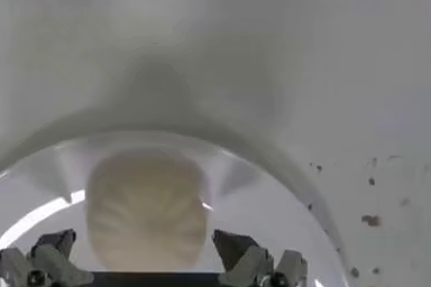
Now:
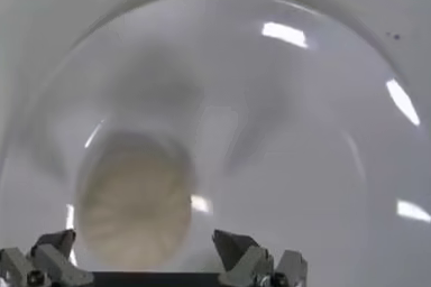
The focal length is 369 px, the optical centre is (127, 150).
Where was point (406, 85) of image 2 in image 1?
[326, 216]
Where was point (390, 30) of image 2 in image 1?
[313, 161]
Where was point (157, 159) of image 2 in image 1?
out of view
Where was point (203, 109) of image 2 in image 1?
[121, 242]
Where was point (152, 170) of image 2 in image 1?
out of view
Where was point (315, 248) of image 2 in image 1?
out of view
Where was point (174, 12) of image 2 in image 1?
[90, 145]
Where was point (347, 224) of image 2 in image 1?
out of view
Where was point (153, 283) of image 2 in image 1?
on the gripper
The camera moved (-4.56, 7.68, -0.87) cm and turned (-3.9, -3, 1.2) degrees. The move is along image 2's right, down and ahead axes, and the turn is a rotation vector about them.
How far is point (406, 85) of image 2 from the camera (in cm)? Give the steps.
In image 1: (326, 216)
Lens distortion: small
With the camera's turn undone = (326, 216) rotated by (3.9, 3, -1.2) degrees = (351, 187)
Disparity in y = 187 - 85 = 102 px
Pixels from centre = 187 - 150 = 37 px
Depth = (focal length * move down - pixels from centre * move ahead) / disparity = (369 * 7.68 - 37 * (-0.87)) / 102 = (2833.92 - (-32.19)) / 102 = 2866.11 / 102 = 28.1 cm
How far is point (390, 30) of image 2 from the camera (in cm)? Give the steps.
In image 1: (313, 161)
Lens distortion: small
With the camera's turn undone = (313, 161) rotated by (3.9, 3, -1.2) degrees = (338, 132)
Disparity in y = 132 - 30 = 102 px
Pixels from centre = 132 - 150 = -18 px
Depth = (focal length * move down - pixels from centre * move ahead) / disparity = (369 * 7.68 - (-18) * (-0.87)) / 102 = (2833.92 - 15.66) / 102 = 2818.26 / 102 = 27.6 cm
